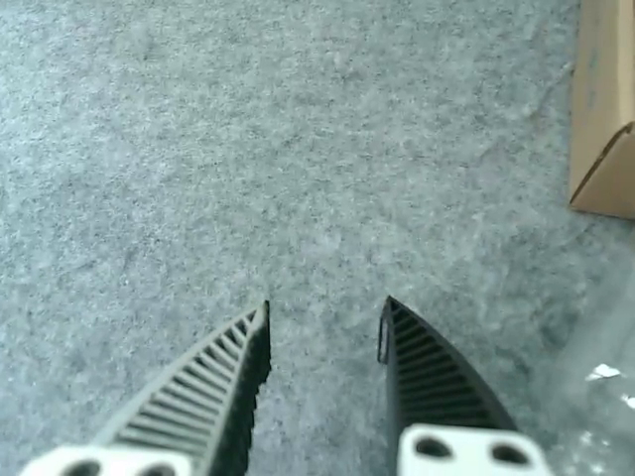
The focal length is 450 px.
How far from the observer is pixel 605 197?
0.181 meters

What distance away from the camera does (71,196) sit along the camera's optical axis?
9.40 inches

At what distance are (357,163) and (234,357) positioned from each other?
5.57 inches

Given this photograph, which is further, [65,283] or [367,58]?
[367,58]

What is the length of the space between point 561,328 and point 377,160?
110 mm

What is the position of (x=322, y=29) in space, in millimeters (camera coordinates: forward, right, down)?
(273, 4, -128)

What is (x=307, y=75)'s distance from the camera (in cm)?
25.6

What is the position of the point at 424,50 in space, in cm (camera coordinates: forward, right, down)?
(25.4, 6.1, -10.8)

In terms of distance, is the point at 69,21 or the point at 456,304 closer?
the point at 456,304

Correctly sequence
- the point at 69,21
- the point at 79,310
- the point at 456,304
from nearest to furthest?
the point at 456,304
the point at 79,310
the point at 69,21

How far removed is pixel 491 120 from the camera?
0.736 ft

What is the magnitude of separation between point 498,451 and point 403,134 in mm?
179

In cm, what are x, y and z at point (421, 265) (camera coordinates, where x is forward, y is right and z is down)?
(19.3, 4.5, 1.1)

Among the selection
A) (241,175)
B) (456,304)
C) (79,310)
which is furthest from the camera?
(241,175)

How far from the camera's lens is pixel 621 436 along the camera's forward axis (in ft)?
0.504

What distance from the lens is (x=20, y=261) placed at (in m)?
0.224

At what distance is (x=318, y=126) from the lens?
238 mm

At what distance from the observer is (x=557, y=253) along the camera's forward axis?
188 millimetres

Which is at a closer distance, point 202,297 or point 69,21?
point 202,297

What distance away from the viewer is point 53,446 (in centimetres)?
17.9

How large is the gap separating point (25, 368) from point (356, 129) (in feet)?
0.628

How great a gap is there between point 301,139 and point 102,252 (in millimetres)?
114

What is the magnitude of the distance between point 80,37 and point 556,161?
0.305 meters
